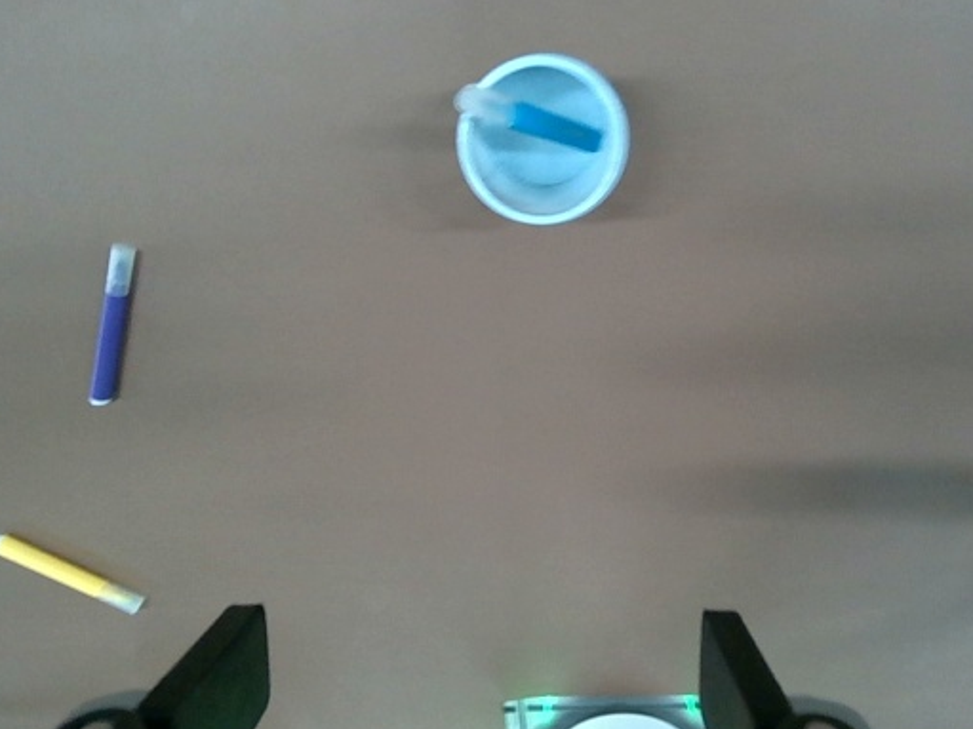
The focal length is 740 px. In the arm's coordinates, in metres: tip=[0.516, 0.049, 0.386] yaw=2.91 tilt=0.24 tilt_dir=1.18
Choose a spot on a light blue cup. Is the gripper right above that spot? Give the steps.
Light blue cup: pixel (537, 181)
Going straight down, the gripper lands at: (539, 256)
Offset right in the picture ≈ -0.001 m
Offset up in the picture ≈ 0.053 m
Picture right, in the arm's axes = (cos(yaw), sin(yaw)) = (cos(2.91), sin(2.91)) = (-0.973, 0.230)
Picture up, in the arm's axes = (-sin(yaw), cos(yaw)) = (-0.230, -0.973)
Move = offset right * picture right + offset up * picture up = -0.001 * (-0.973, 0.230) + 0.053 * (-0.230, -0.973) = (-0.011, -0.052) m
Goal = tip + move = (0.516, 0.049) + (-0.011, -0.052) = (0.505, -0.003) m
Distance to move = sqrt((-0.011)^2 + (-0.052)^2) = 0.053 m
Lined up (within 0.02 m)? 0.053 >= 0.02, so no
